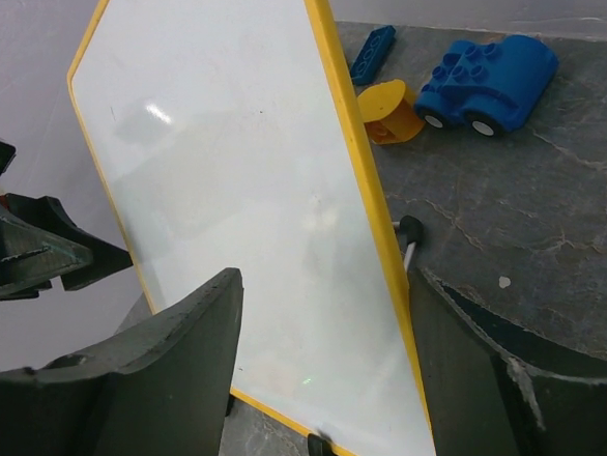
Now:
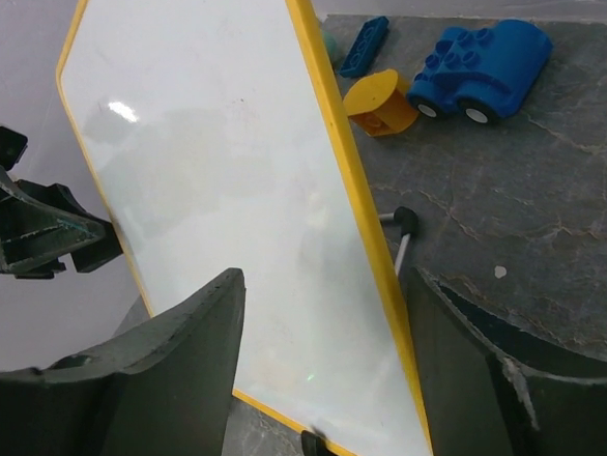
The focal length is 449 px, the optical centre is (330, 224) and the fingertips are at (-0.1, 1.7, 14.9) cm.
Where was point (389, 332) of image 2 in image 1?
[397, 335]
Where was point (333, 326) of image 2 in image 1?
[343, 333]
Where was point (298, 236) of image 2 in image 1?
[312, 244]
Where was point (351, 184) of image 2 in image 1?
[368, 193]
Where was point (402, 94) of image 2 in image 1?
[409, 105]
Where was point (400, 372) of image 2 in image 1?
[406, 374]
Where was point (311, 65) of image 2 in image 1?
[332, 80]
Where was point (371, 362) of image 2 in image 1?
[375, 363]
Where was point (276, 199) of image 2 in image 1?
[290, 209]
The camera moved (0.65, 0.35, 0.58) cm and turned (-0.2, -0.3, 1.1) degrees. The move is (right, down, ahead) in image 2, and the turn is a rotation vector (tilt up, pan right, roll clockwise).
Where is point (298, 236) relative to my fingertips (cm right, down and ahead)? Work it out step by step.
Match in image 1: (312, 244)
Lens distortion: small
With the camera's turn undone = (312, 244) rotated by (0.2, 0.3, -1.1) degrees = (315, 243)
Shift in x = 315 - 298 = 17 px
Pixels from centre = 315 - 330 = -15 px
Depth = (focal length * move right - pixels from centre * move ahead) / shift = (449 * 0.65 - (-15) * 0.58) / 17 = (291.85 - (-8.7)) / 17 = 300.55 / 17 = 17.7 cm
Right of the camera = (x - centre x) * depth / focal length = (298 - 330) * 17.7 / 449 = -1.3 cm
Down from the camera = (y - centre y) * depth / focal length = (236 - 224) * 17.7 / 449 = 0.5 cm
From the fingertips = (right, down, depth) - fingertips = (-1.3, 0.5, 17.7) - (-0.1, 1.7, 14.9) = (-1.2, -1.2, 2.8) cm
Is that point where the fingertips would close? no
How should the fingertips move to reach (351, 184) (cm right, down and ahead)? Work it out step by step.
Match in image 1: (368, 193)
Lens distortion: small
With the camera's turn undone = (368, 193) rotated by (0.2, 0.3, -1.1) degrees = (370, 191)
Shift in x = 370 - 351 = 19 px
Pixels from centre = 370 - 330 = 40 px
Depth = (focal length * move right - pixels from centre * move ahead) / shift = (449 * 0.65 - 40 * 0.58) / 19 = (291.85 - 23.2) / 19 = 268.65 / 19 = 14.1 cm
Right of the camera = (x - centre x) * depth / focal length = (351 - 330) * 14.1 / 449 = 0.7 cm
Down from the camera = (y - centre y) * depth / focal length = (184 - 224) * 14.1 / 449 = -1.3 cm
From the fingertips = (right, down, depth) - fingertips = (0.7, -1.3, 14.1) - (-0.1, 1.7, 14.9) = (0.8, -3.0, -0.8) cm
Is that point where the fingertips would close? no
